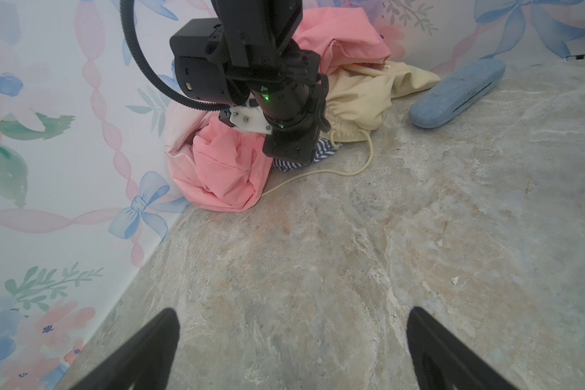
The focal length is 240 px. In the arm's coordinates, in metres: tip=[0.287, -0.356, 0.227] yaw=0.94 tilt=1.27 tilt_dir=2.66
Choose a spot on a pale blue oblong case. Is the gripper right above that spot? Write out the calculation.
Pale blue oblong case: at (457, 92)
Spot straight below the gripper: (383, 384)
Offset right in the image ≈ 0.208 m
Offset up in the image ≈ 0.320 m
Image right, in the arm's axes = (cos(yaw), sin(yaw)) = (cos(0.94), sin(0.94)) = (0.590, 0.808)
Image up, in the arm's axes = (-sin(yaw), cos(yaw)) = (-0.808, 0.590)
Move = offset right × image right + offset up × image up = 0.208 × (0.590, 0.808) + 0.320 × (-0.808, 0.590) = (-0.136, 0.357) m
New position = tip + move = (0.287, -0.356) + (-0.136, 0.357) = (0.151, 0.001) m
Distance to move = √((-0.136)² + 0.357²) = 0.382 m
Lined up (within 0.02 m)? 0.382 ≥ 0.02, so no
